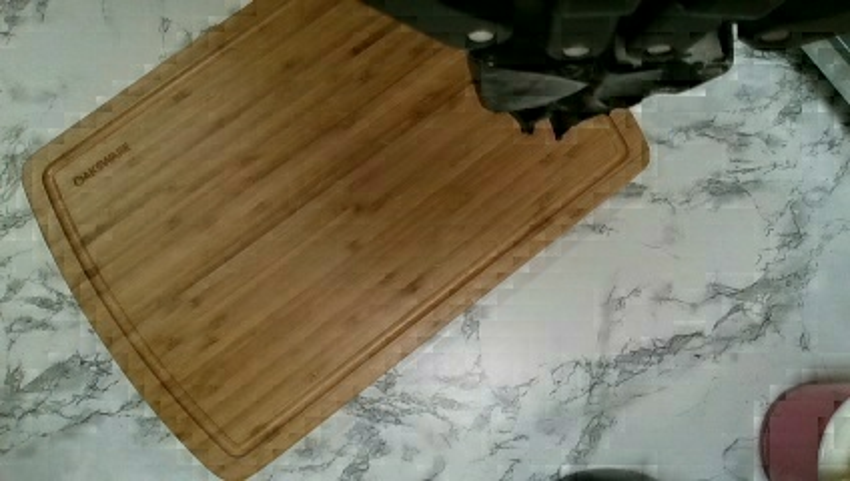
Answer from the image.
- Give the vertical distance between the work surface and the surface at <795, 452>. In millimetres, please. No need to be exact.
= 36
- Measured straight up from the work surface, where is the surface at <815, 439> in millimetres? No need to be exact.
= 54
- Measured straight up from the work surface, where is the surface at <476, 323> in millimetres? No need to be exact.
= 0
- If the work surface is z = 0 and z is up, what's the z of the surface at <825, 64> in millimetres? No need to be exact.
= 22
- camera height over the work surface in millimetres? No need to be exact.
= 464
